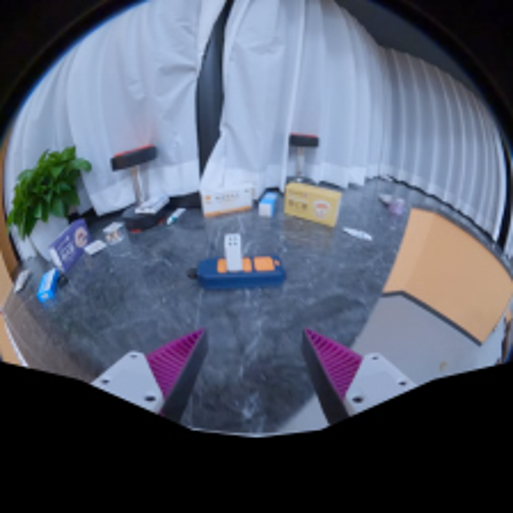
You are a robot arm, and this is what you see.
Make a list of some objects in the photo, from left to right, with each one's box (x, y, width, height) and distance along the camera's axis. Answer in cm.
white marker pen: [167, 208, 19, 16]; 62.6 cm
blue power strip: [197, 256, 89, 33]; 37.6 cm
white orange box: [202, 183, 52, 35]; 65.9 cm
white plug adapter: [224, 234, 19, 39]; 35.7 cm
blue white box: [259, 192, 20, 26]; 63.5 cm
yellow box: [284, 183, 57, 44]; 59.8 cm

